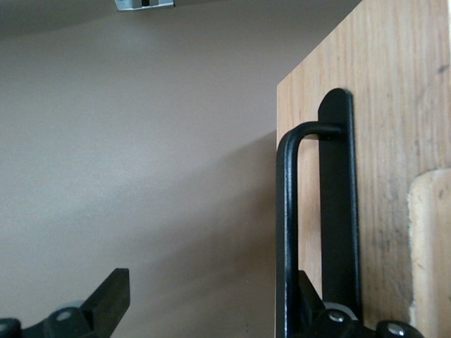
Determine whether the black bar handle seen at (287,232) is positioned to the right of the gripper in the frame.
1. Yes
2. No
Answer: 1. Yes
